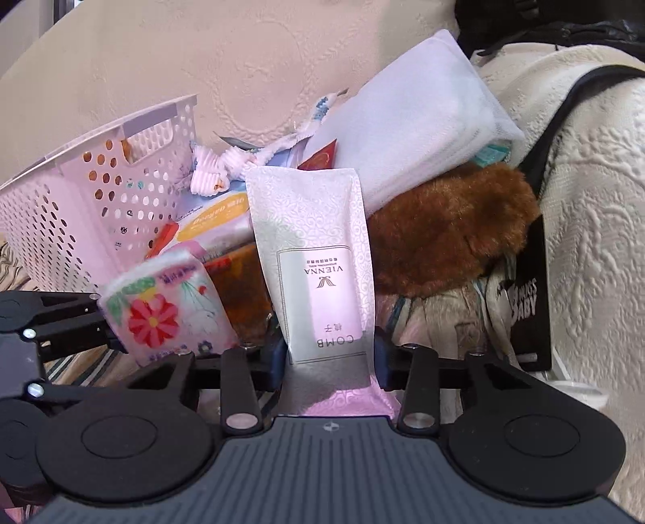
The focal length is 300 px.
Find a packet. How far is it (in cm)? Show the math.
Location: (310, 228)
Edge pixels: (264, 276), (370, 260)
Apparent span = √((370 − 264)² + (276 − 260)²) = 107 px
True span ≈ 4.8 cm
Distance from the camera = focal length × true span / apparent span = 300 × 4.8 / 107 = 13.5 cm
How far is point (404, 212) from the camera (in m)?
0.17
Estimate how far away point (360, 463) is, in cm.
4.5
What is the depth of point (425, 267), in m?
0.17
